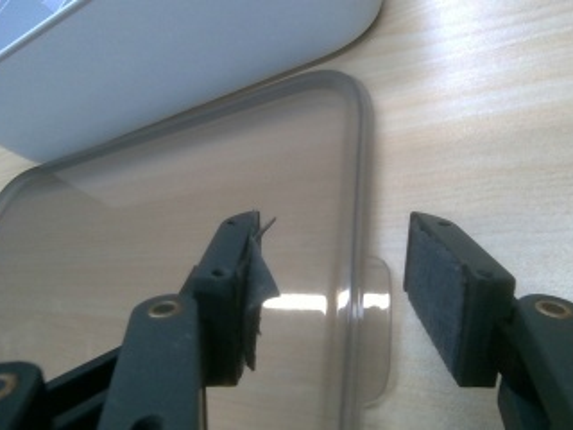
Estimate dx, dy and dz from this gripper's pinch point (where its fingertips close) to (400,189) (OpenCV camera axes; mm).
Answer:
(32, -16, 37)

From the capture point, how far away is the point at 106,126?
0.27 meters

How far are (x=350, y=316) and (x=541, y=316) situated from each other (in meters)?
0.08

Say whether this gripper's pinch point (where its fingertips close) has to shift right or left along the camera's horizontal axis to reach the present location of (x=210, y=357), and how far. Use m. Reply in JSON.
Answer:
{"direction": "left", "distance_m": 0.026}

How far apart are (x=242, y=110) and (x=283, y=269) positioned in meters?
0.11

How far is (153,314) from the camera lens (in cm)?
6.6

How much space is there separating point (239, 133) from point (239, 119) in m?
0.01

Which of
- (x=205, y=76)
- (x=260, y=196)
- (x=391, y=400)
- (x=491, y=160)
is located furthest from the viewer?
(x=205, y=76)

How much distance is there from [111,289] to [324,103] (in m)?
0.14

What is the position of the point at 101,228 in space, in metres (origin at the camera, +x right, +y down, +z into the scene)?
(-0.110, 0.008, 0.233)

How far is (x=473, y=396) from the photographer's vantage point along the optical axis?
10.5cm

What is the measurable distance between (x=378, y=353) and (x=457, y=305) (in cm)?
5.7

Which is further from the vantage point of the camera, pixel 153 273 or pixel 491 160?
pixel 153 273

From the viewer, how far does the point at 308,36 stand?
186mm

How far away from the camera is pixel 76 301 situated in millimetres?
210

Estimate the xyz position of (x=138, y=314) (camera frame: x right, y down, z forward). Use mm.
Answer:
(-25, 17, 66)

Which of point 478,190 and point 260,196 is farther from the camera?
point 260,196

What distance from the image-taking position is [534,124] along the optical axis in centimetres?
13.5

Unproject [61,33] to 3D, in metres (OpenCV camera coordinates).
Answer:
(-0.114, -0.092, 0.199)

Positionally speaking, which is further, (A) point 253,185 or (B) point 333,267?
(A) point 253,185

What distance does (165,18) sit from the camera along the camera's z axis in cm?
18.6

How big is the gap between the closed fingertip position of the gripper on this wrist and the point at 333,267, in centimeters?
3.7

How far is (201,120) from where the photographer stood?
0.24 m

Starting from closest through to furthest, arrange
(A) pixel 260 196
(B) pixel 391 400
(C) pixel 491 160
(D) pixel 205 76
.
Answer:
(B) pixel 391 400 → (C) pixel 491 160 → (A) pixel 260 196 → (D) pixel 205 76

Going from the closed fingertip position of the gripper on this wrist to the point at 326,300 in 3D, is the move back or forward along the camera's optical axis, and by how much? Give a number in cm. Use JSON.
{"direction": "forward", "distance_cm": 2.9}

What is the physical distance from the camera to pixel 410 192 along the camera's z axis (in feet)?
0.48

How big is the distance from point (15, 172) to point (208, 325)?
352 millimetres
